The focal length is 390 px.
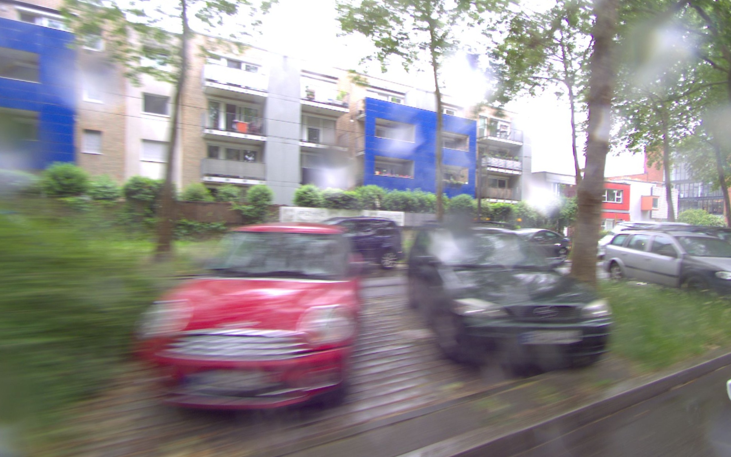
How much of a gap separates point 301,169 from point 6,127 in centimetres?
1544

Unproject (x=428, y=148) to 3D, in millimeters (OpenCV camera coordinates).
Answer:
(5199, -6339, 31916)

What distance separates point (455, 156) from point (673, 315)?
1156 inches

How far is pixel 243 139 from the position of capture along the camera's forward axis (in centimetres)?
2607

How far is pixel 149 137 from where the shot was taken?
24411 mm

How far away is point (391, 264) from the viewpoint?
12727 mm

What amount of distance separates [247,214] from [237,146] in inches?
267

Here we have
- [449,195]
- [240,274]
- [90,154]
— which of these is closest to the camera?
[240,274]

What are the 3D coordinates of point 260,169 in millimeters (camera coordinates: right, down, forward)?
(-6801, -3649, 25152)

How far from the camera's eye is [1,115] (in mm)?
20066

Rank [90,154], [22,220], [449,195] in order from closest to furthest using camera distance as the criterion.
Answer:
1. [22,220]
2. [90,154]
3. [449,195]

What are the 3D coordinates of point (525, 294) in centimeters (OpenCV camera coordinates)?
(156, 62, 374)

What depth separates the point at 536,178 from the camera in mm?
44753

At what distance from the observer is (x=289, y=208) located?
2266cm

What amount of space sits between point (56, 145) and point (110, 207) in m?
5.07

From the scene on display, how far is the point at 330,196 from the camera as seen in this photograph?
24.0 metres

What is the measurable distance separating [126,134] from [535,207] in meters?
31.7

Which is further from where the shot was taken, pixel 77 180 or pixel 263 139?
pixel 263 139

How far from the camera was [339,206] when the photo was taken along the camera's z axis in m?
24.2

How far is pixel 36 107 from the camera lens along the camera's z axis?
64.0ft

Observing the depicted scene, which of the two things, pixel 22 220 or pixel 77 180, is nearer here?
pixel 22 220

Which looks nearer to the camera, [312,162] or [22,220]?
[22,220]

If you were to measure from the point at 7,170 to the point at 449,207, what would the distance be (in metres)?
25.7
